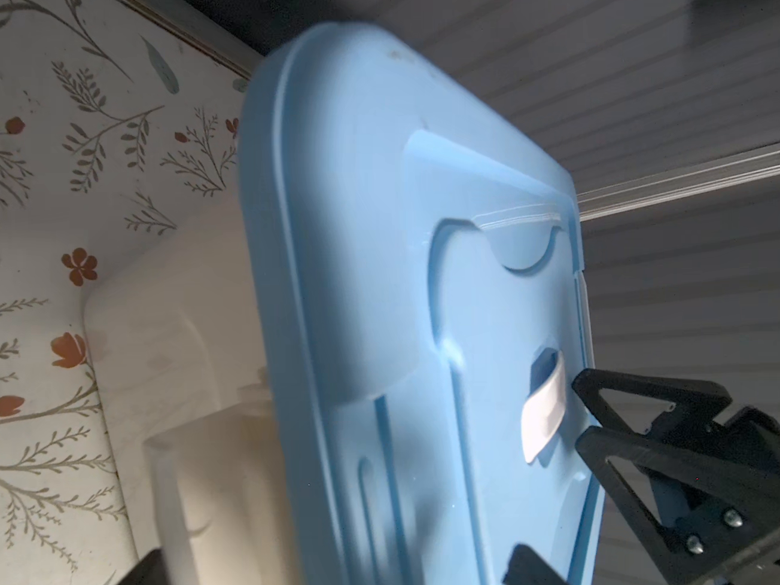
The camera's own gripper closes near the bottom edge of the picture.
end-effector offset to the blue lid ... 18 mm to the right, then 71 mm up, then 33 mm forward
